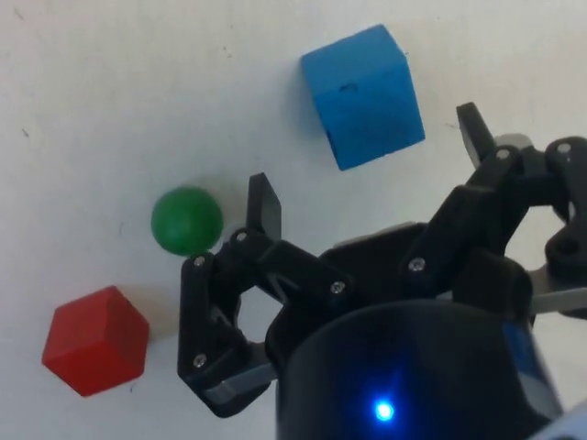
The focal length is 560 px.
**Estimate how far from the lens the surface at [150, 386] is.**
around 48.7 cm

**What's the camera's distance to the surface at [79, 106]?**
around 31.8 cm

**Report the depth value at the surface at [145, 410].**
around 50.7 cm

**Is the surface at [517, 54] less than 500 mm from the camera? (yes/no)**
yes

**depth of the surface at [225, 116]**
around 33.2 cm

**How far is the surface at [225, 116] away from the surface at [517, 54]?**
around 17.5 cm

